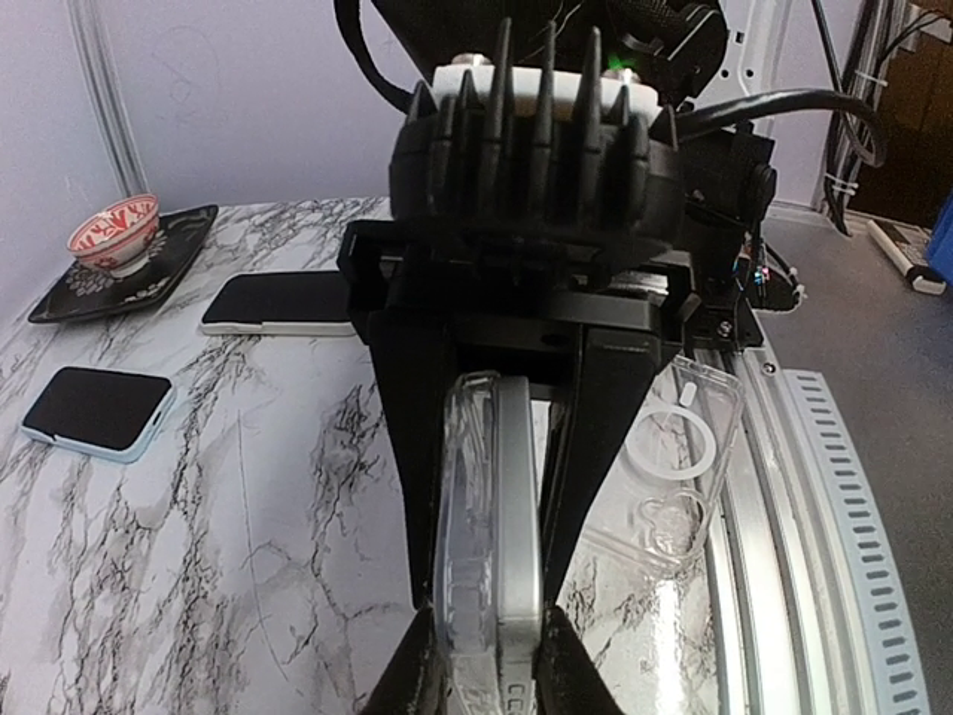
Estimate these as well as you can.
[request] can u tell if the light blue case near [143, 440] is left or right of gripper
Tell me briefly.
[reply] Looks like left.
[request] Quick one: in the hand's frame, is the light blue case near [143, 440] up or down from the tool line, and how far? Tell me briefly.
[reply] Move 7.7 cm down.
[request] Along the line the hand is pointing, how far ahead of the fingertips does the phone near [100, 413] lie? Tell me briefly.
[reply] Close to 19.3 cm.
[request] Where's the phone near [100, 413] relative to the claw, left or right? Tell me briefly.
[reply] Going by the photo, left.
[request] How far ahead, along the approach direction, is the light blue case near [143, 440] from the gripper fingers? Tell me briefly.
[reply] 17.7 cm more.
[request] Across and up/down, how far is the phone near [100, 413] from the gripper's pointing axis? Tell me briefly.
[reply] Go 28.7 cm left and 6.7 cm down.
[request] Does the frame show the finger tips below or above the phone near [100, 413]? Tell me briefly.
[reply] The finger tips appear below the phone near [100, 413] in the frame.
